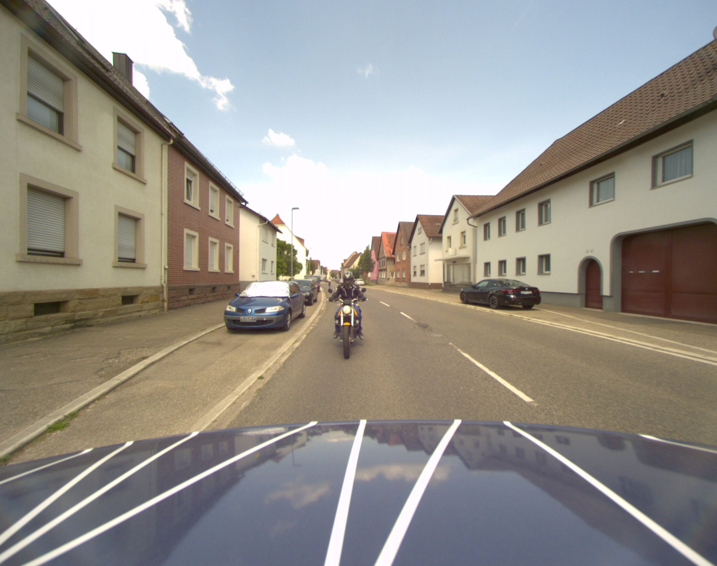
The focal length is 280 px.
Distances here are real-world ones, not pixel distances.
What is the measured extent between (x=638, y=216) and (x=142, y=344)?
15404 mm

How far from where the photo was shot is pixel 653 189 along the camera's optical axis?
9.02 m

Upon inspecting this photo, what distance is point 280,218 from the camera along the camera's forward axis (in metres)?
62.0

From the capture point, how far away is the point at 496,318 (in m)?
10.7

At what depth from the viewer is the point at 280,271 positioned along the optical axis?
32837 millimetres

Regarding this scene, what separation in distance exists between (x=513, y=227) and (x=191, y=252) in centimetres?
1775

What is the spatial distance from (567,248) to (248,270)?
22783 millimetres

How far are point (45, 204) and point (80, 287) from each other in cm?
209

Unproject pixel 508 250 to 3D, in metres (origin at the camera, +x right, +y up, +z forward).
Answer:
(9.41, 2.02, 17.25)

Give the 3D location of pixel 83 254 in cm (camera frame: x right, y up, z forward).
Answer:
(-725, 75, 752)

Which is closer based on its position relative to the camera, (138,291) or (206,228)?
(138,291)

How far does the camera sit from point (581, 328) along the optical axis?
814 cm

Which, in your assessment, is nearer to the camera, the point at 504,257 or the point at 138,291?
the point at 138,291

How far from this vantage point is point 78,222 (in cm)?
735

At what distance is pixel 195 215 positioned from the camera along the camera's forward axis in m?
13.6

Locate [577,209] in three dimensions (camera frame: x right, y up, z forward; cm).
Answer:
(968, 326, 1212)

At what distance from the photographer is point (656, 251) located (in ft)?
30.4

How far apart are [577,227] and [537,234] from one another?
2.59 m

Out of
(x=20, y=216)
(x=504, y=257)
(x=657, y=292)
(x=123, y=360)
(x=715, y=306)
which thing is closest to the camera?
(x=123, y=360)

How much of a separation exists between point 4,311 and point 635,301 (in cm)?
1767

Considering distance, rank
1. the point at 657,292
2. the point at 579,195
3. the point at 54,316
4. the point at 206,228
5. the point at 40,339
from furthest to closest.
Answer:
the point at 206,228 → the point at 579,195 → the point at 657,292 → the point at 54,316 → the point at 40,339

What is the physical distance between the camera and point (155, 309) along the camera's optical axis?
10.5m

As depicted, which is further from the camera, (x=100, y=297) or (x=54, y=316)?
(x=100, y=297)
